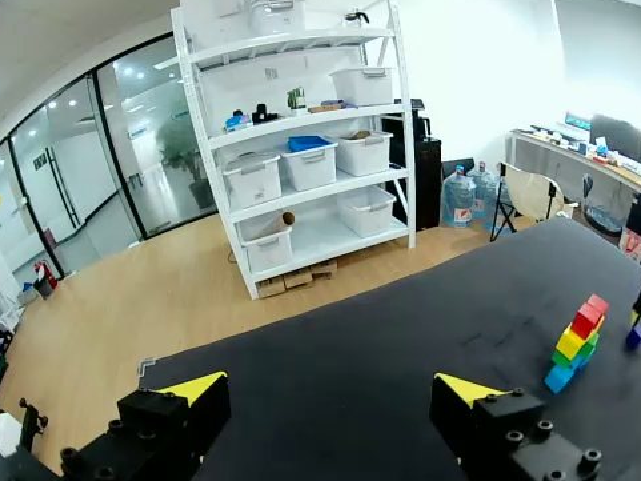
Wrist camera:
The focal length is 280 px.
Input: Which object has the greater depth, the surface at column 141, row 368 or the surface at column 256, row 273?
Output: The surface at column 256, row 273.
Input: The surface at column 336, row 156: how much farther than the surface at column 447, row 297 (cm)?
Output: 122 cm.
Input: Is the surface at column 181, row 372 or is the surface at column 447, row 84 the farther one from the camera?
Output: The surface at column 447, row 84.
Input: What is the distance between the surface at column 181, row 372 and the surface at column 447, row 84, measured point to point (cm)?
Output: 254 cm.
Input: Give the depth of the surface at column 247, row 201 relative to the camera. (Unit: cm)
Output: 143 cm.
